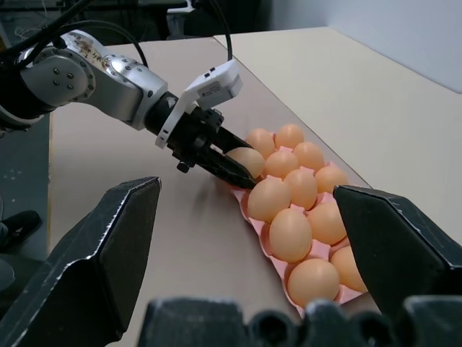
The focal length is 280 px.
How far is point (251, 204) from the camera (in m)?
0.297
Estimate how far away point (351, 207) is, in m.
0.092
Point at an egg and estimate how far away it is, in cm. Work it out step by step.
Location: (313, 280)
Edge pixels: (286, 288), (338, 275)
Apparent size = sqrt((338 - 286)^2 + (288 - 275)^2) = 54 px
Real size: about 4.5 cm
Distance from the camera = focal length * real size / apparent size = 280 * 4.5 / 54 = 23.3 cm
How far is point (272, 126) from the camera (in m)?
0.475
